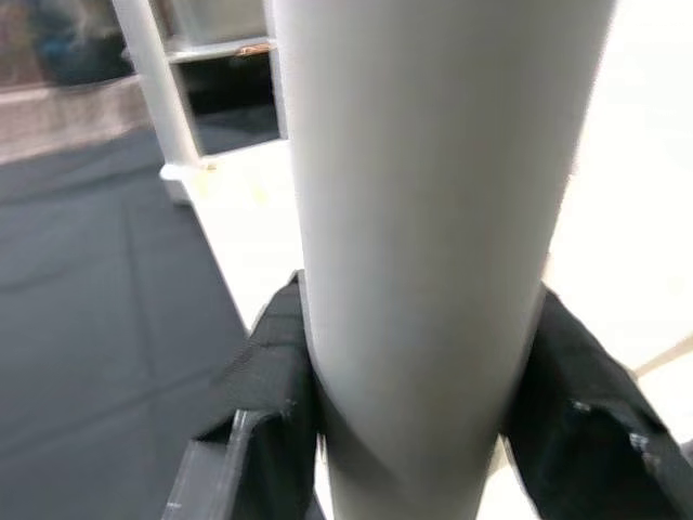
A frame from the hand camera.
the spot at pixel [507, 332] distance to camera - 57mm
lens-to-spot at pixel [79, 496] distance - 261mm
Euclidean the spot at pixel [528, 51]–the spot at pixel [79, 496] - 324mm
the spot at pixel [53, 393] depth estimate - 321mm
